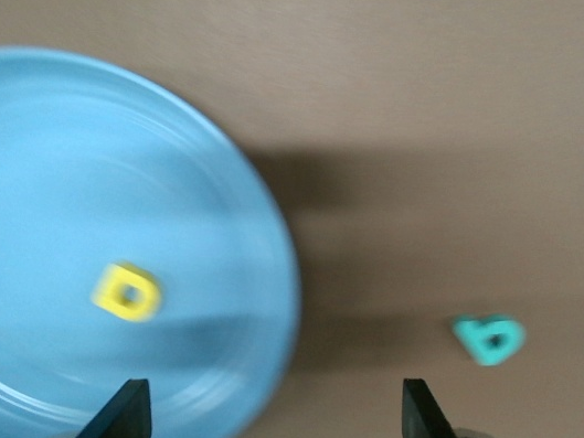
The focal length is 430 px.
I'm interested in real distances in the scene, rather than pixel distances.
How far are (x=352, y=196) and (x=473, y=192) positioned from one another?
58mm

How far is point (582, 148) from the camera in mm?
196

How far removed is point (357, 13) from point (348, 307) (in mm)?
136

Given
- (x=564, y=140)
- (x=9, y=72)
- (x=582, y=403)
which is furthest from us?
(x=582, y=403)

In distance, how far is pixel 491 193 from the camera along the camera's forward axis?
201 mm

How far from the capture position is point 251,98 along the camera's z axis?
0.621ft

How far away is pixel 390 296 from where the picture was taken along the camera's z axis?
0.213m

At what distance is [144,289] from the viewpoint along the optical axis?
198mm

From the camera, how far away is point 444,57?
0.186 meters

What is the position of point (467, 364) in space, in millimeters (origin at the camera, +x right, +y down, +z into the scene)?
(94, 78, 223)

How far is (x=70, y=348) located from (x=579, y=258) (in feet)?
0.840

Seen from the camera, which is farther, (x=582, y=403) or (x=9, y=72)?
(x=582, y=403)

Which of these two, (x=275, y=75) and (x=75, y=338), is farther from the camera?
(x=75, y=338)

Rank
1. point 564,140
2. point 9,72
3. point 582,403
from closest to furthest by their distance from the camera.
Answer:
point 9,72, point 564,140, point 582,403

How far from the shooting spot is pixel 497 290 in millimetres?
213

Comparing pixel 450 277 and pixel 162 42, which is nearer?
pixel 162 42

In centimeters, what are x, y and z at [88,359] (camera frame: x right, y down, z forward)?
(-9.9, 6.9, 21.0)

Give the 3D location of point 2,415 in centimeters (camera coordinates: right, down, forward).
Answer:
(-14.1, 9.6, 21.0)

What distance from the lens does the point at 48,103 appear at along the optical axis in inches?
7.01

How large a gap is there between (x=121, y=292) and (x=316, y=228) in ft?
0.313

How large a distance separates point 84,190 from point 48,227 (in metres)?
0.025

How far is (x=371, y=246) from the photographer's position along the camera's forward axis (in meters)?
0.206

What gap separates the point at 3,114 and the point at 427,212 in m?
0.190
